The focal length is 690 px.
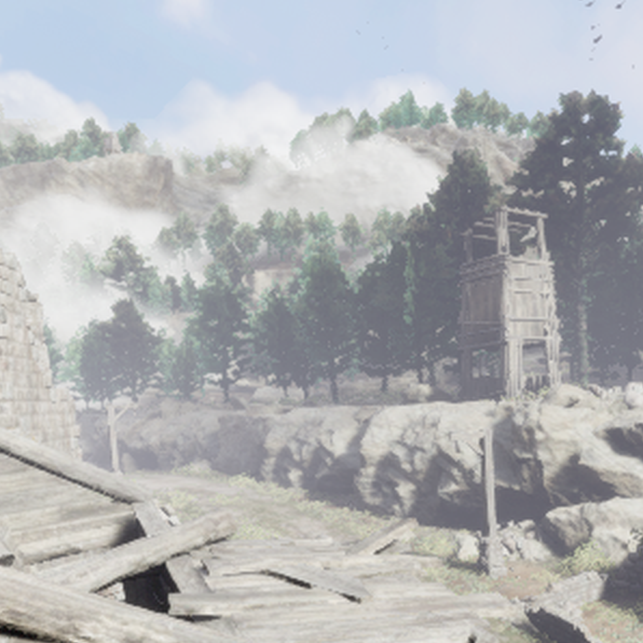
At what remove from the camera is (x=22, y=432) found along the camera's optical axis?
21.3 meters

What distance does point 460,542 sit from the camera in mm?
23613

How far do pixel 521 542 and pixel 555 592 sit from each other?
17.5 feet

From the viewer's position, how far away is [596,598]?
59.5ft

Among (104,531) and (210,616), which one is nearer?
(210,616)

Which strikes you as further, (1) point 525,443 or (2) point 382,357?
(2) point 382,357

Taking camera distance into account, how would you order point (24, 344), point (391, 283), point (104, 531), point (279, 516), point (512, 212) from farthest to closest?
point (391, 283) > point (512, 212) > point (279, 516) > point (24, 344) > point (104, 531)

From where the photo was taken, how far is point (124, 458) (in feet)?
185

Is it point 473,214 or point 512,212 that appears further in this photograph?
point 473,214

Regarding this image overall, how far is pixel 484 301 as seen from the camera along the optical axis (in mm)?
33489

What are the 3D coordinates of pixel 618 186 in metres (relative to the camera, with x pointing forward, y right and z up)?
(37.61, 16.36, 7.33)

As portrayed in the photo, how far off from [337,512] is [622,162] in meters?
24.4

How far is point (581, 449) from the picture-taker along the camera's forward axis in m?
23.6

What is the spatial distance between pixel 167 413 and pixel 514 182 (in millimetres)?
33843

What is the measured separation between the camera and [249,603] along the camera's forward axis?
7276 millimetres

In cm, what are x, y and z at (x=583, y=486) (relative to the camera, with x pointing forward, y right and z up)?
(2322, 949, -591)

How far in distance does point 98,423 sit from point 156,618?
6042cm

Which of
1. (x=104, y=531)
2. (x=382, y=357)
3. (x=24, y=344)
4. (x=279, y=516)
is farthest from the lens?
(x=382, y=357)

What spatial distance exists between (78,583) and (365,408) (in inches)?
1160

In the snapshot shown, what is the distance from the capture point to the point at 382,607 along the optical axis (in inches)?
290

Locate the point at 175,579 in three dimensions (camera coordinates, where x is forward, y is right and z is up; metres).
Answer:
(8.83, -1.81, -3.30)

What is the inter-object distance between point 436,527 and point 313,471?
11.2m

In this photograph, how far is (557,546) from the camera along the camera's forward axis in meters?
22.9
